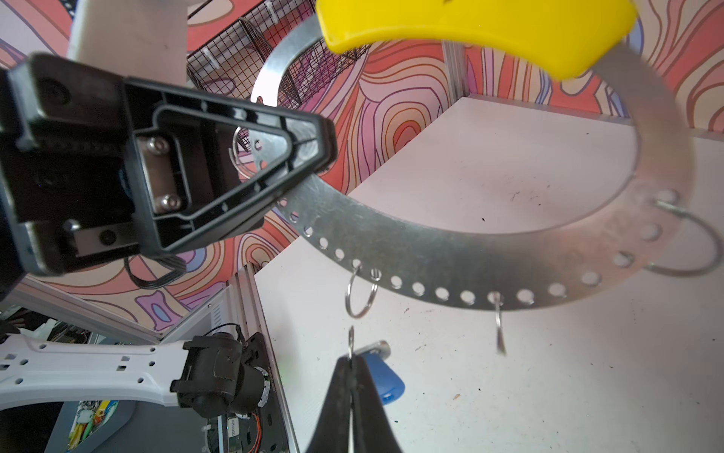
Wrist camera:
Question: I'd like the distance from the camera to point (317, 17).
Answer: Somewhere near 3.3 in.

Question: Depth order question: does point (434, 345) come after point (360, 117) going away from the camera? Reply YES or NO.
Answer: NO

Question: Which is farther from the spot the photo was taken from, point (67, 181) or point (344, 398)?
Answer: My answer is point (67, 181).

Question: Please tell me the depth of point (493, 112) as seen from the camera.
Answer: Approximately 23.4 in.

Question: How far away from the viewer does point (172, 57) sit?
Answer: Around 5.1 in.

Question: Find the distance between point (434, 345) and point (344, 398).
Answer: roughly 13.0 in

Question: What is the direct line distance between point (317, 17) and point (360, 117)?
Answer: The distance is about 23.0 in.

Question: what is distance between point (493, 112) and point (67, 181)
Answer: ~28.0 in

